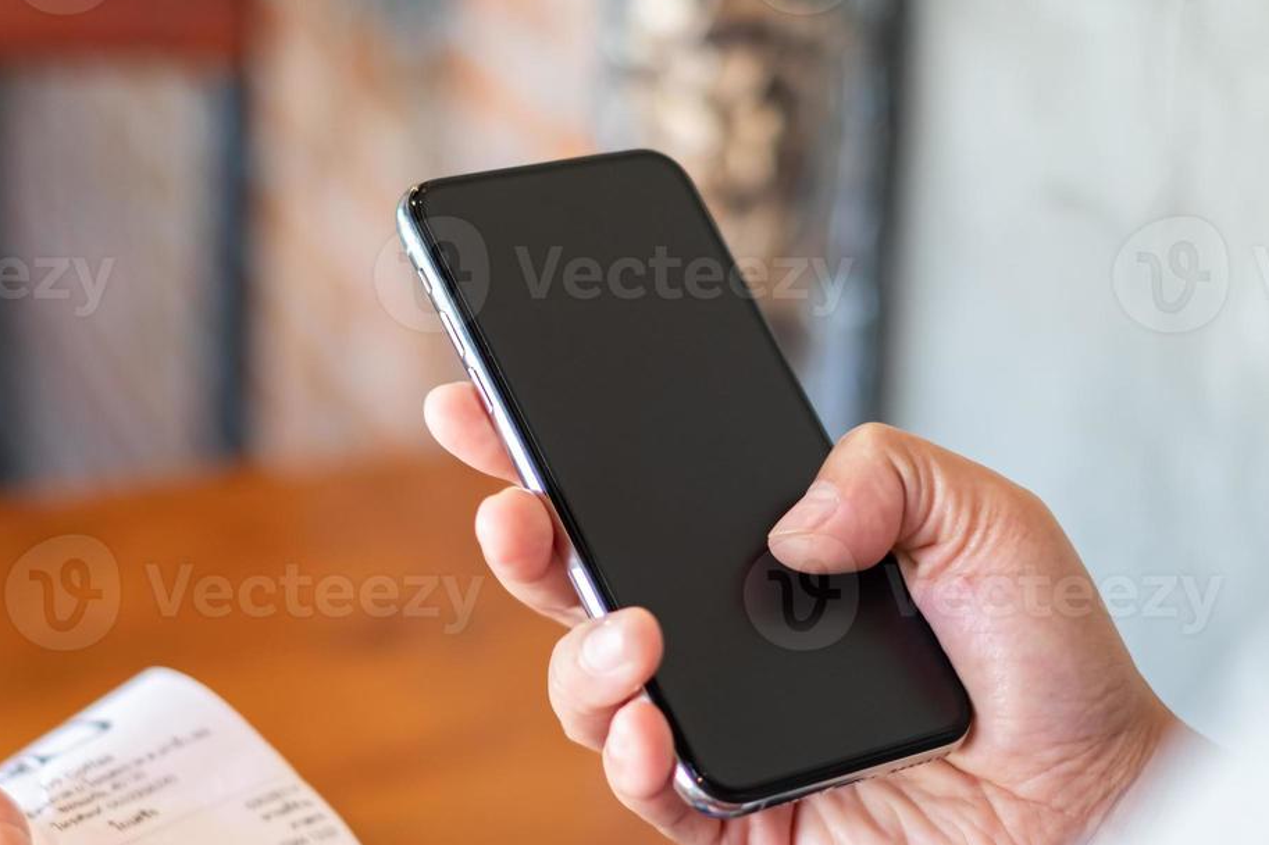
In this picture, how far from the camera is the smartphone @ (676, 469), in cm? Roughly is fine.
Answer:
It's 53 cm away.
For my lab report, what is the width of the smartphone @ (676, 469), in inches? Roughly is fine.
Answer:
My estimate is 2 in.
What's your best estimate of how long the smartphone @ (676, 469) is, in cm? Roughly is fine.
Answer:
14 cm, roughly.
